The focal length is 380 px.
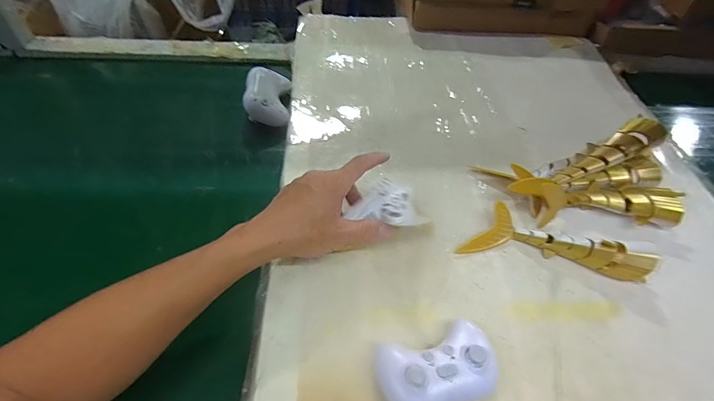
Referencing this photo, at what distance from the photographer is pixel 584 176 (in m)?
0.502

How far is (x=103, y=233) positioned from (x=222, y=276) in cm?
79.9

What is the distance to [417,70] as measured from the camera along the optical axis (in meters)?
0.698

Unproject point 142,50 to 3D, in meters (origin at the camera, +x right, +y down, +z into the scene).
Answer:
(-0.407, -0.285, 0.729)

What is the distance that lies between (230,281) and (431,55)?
581mm

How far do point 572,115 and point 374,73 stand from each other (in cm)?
34.2

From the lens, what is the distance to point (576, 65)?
0.731m

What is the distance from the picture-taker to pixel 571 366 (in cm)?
38.7

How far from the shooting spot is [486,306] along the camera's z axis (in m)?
0.423

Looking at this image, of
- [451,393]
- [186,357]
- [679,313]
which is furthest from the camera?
[679,313]

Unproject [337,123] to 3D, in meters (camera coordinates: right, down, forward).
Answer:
(-0.030, -0.121, 0.600)

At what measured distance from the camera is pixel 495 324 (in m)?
0.410

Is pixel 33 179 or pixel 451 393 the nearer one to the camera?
pixel 451 393

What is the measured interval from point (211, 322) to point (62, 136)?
2.007 ft

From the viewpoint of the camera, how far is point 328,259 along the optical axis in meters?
0.454

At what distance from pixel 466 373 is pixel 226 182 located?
392 mm

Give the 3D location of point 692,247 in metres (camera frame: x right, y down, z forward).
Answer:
(0.414, 0.058, 0.473)

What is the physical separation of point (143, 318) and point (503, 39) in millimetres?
789

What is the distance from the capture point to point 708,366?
39.2 centimetres

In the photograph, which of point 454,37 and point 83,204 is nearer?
point 454,37

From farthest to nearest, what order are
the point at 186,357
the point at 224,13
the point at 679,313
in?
the point at 224,13 → the point at 679,313 → the point at 186,357

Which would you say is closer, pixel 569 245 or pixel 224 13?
pixel 569 245

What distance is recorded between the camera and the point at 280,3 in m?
1.339
